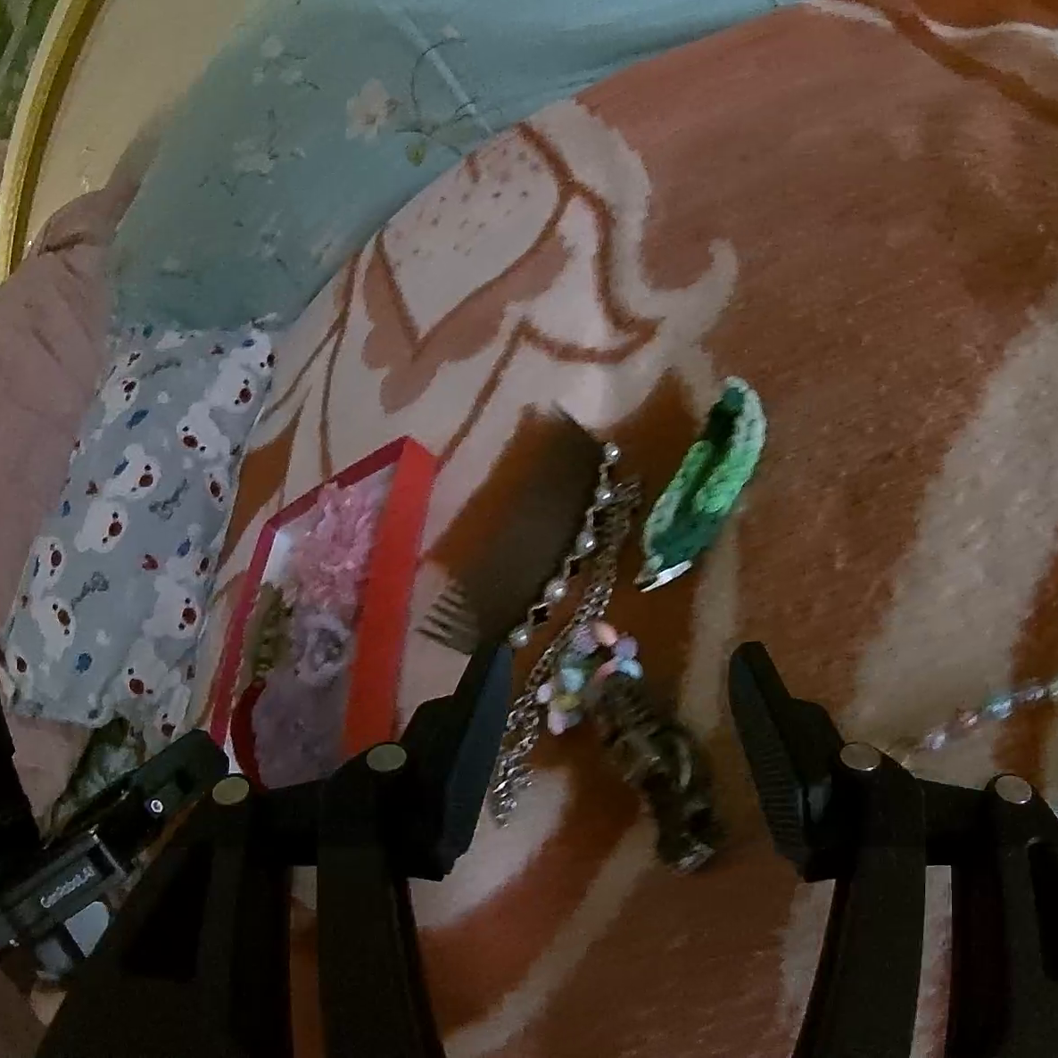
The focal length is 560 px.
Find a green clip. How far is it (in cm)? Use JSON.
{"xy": [706, 482], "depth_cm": 20.8}
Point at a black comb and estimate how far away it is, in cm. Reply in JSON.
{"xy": [523, 541], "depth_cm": 27.2}
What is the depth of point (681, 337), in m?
0.279
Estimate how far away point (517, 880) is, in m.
0.182
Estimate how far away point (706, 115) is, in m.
0.316
